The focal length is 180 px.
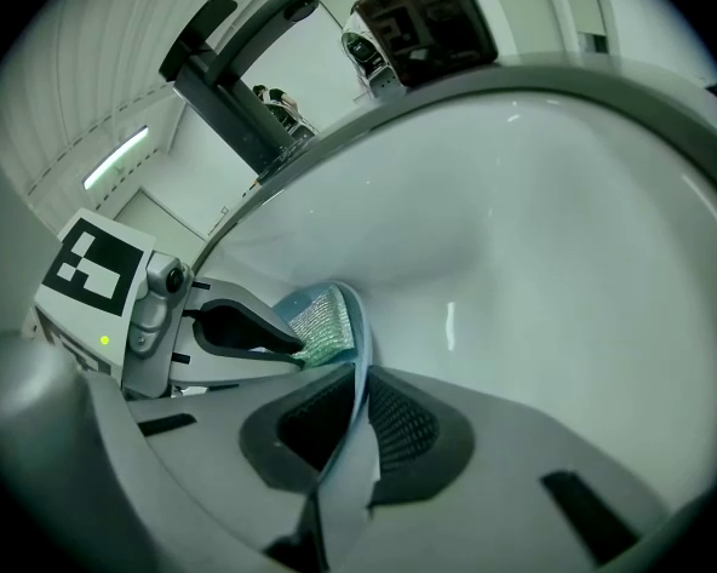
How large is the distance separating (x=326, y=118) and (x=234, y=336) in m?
2.930

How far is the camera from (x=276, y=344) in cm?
15.3

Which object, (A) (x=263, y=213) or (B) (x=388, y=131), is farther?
(A) (x=263, y=213)

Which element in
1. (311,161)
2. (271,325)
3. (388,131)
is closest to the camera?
(388,131)

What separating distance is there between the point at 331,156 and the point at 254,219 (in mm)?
122

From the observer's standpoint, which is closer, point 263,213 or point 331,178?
point 331,178

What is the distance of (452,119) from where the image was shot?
0.068 metres

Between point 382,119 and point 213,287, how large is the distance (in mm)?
176

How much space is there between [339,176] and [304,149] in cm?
4.1

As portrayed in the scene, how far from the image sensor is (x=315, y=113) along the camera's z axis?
6.078 ft

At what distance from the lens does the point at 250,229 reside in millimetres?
197

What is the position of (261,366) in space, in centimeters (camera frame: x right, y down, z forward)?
(-7.0, 5.8, 11.7)

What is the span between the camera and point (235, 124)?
0.111 metres

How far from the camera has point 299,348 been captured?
15.6 cm

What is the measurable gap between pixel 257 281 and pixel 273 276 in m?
0.036

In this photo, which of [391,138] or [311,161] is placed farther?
[311,161]

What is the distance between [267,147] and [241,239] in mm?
128

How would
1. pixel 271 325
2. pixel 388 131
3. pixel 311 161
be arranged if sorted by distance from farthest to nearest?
1. pixel 271 325
2. pixel 311 161
3. pixel 388 131

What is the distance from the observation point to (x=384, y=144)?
3.70 inches

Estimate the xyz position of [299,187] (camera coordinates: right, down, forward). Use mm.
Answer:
(-49, -82, 136)

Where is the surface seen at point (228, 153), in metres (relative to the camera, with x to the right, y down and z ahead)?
(-2.389, -2.387, 2.431)

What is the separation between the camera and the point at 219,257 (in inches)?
10.25

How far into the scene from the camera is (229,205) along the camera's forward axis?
3.557 metres
